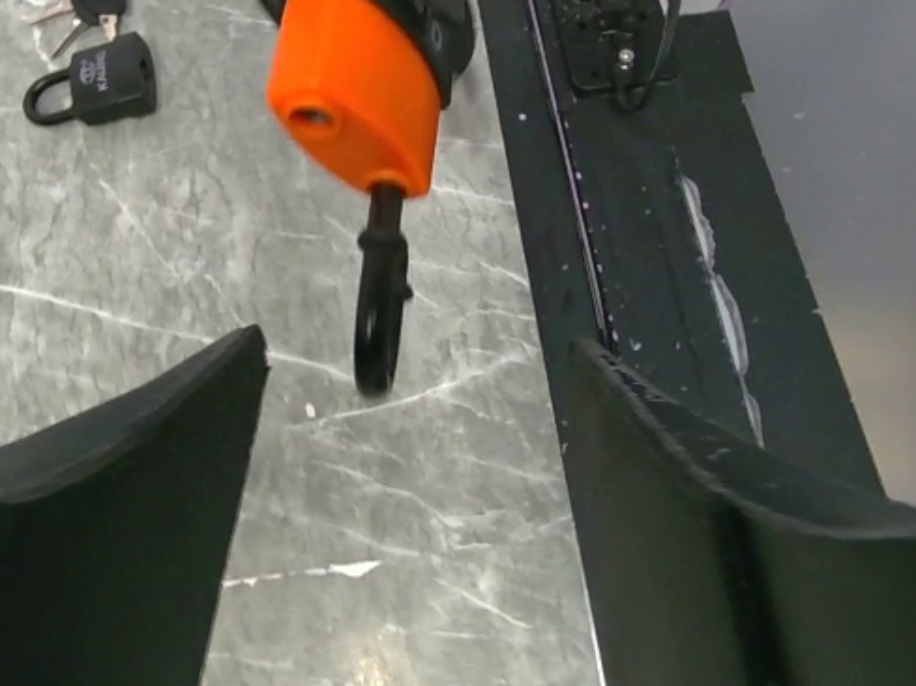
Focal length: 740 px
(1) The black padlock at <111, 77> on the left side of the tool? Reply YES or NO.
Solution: YES
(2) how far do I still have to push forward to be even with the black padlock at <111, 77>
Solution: approx. 0.314 m
